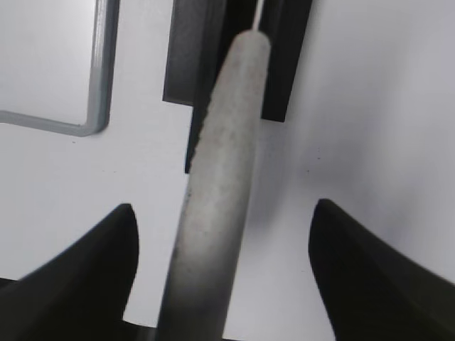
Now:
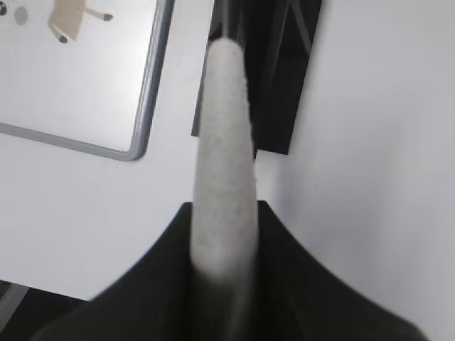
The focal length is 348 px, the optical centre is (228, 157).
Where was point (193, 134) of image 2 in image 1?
[164, 99]
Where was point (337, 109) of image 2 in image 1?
[346, 63]
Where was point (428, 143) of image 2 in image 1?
[453, 102]
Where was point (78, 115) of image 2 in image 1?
[15, 79]
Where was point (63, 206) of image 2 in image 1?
[16, 188]
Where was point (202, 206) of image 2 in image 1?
moved
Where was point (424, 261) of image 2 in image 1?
[433, 233]
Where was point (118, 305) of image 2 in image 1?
on the gripper
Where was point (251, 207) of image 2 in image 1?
moved
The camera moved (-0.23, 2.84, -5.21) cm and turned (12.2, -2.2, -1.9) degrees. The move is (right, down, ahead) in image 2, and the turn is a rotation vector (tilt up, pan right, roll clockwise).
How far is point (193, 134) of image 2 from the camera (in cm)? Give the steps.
In image 1: (164, 99)
Lens distortion: small
Corrected for the turn = (164, 99) rotated by (-12.2, 2.2, 1.9) degrees = (179, 172)
Parallax in y = 172 - 134 = 38 px
Pixels from centre = 172 - 157 = 15 px
Depth = (focal length * move down - pixels from centre * move ahead) / parallax = (348 * 2.84 - 15 * (-5.21)) / 38 = (988.32 - (-78.15)) / 38 = 1066.47 / 38 = 28.1 cm
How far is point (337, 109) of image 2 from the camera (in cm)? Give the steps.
In image 1: (346, 63)
Lens distortion: small
Corrected for the turn = (346, 63) rotated by (-12.2, 2.2, 1.9) degrees = (359, 143)
Parallax in y = 143 - 109 = 34 px
Pixels from centre = 143 - 157 = -14 px
Depth = (focal length * move down - pixels from centre * move ahead) / parallax = (348 * 2.84 - (-14) * (-5.21)) / 34 = (988.32 - 72.94) / 34 = 915.38 / 34 = 26.9 cm
